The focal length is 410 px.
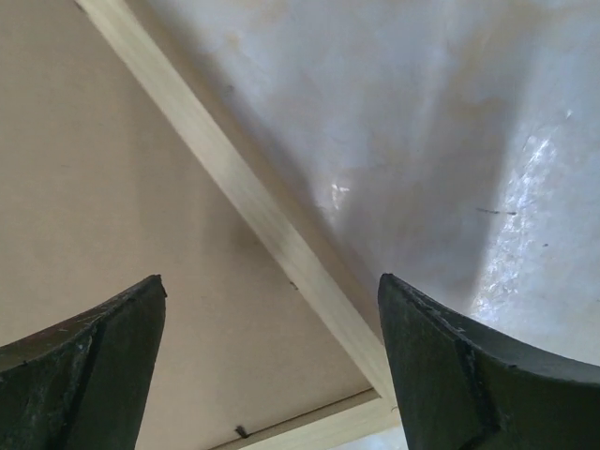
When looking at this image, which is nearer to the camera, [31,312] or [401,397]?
[401,397]

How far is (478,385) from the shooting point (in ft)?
0.250

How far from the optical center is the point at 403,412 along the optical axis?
120 millimetres

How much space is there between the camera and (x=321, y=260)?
6.59 inches

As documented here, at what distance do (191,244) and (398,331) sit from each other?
101 mm

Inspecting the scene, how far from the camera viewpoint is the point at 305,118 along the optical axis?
149 mm

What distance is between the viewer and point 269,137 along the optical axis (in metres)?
0.156

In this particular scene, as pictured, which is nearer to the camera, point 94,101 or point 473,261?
point 473,261

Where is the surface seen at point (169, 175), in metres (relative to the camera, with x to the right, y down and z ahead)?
(-0.057, -0.021, 0.173)

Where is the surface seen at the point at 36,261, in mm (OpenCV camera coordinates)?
(-147, 20, 218)

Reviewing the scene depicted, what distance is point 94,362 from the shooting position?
3.40 inches

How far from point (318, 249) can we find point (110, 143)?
10.3 cm

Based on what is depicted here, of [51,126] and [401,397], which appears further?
[51,126]

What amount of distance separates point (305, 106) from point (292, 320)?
92 mm

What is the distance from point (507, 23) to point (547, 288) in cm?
8.9

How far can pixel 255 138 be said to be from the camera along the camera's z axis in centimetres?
15.7

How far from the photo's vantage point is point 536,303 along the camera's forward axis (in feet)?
0.487

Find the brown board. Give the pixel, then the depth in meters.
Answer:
[7, 141], 0.194 meters
